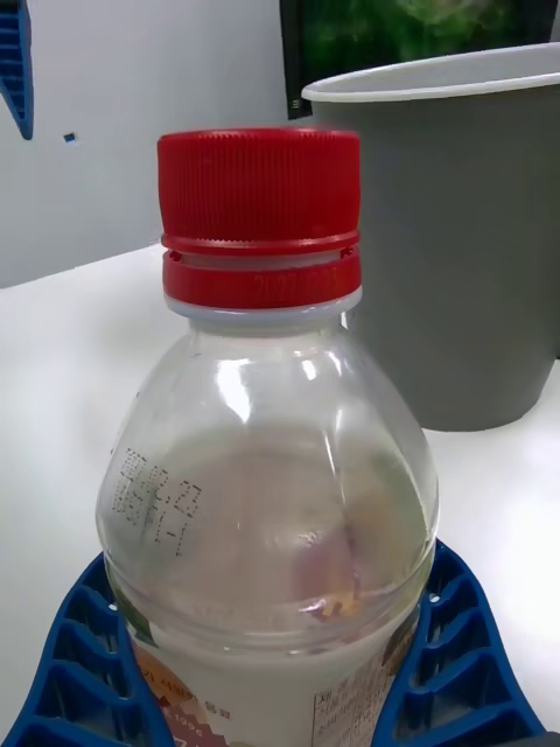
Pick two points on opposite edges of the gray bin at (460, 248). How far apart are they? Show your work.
Real size ≈ 29.0 cm
Edge pixels: (430, 59), (488, 427)
Size in the image = √((488 - 430)² + (427 - 59)²) = 373 px
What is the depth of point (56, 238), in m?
1.444
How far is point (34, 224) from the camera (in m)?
1.399
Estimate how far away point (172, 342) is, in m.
0.516
